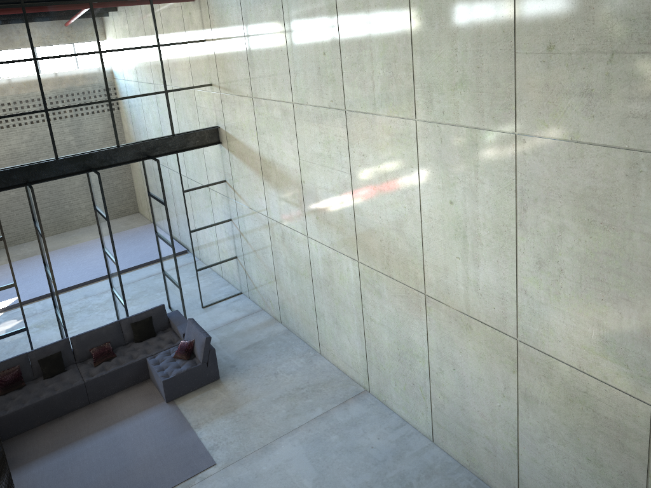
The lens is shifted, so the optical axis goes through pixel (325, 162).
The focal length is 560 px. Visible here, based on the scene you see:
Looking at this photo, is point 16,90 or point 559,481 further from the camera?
point 16,90

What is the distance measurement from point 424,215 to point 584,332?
2.19 metres

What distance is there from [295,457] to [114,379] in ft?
11.8

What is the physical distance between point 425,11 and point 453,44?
534 mm

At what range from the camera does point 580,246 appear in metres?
5.13

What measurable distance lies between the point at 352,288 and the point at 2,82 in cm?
670

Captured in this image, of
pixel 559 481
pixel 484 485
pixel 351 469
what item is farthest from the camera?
pixel 351 469

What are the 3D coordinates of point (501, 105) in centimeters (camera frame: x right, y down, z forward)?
(174, -57, 552)

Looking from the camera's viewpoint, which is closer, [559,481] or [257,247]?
[559,481]

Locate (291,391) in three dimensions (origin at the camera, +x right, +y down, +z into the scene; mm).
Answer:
(-554, 3734, 9083)

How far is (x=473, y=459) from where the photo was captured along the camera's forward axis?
709 centimetres

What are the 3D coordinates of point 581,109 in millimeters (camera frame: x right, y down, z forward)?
(2213, -458, 4825)

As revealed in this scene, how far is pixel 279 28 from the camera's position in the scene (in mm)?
8699

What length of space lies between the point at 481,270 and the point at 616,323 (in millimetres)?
1534

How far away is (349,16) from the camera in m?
7.19

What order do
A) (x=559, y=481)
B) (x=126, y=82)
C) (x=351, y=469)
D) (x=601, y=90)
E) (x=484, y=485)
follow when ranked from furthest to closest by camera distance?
(x=126, y=82)
(x=351, y=469)
(x=484, y=485)
(x=559, y=481)
(x=601, y=90)

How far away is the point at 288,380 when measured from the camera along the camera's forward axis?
9384 millimetres

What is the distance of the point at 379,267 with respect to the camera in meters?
7.87

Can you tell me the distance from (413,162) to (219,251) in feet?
21.6

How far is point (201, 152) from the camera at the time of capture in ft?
37.8

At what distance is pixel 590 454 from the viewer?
5.55 meters

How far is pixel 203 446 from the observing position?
8072 millimetres
